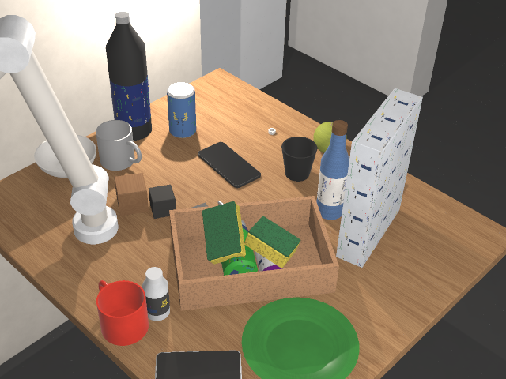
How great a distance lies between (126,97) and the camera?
5.637 feet

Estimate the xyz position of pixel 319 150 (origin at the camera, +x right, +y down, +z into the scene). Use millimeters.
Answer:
(157, -92, 1762)

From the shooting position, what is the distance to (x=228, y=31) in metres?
2.859

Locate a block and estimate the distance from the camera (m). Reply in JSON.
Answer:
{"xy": [161, 200], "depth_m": 1.570}

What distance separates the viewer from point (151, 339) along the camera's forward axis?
136.0 cm

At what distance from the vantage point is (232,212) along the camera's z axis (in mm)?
1445

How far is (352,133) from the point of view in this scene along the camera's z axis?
2.983 meters

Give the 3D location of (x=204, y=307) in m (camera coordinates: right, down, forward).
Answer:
(-0.092, 0.223, 1.417)

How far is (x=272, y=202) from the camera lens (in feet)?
5.032

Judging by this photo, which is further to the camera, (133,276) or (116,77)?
(116,77)

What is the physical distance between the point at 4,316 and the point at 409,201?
113.5cm

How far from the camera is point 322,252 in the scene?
148.5 cm

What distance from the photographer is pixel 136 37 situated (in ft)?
5.431

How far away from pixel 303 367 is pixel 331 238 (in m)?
0.334

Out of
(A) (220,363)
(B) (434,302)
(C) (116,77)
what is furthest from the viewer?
(C) (116,77)

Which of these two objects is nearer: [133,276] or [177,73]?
[133,276]

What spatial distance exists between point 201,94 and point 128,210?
482 millimetres

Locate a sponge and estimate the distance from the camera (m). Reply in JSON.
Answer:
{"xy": [223, 232], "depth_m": 1.434}

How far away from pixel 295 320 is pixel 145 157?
22.88 inches
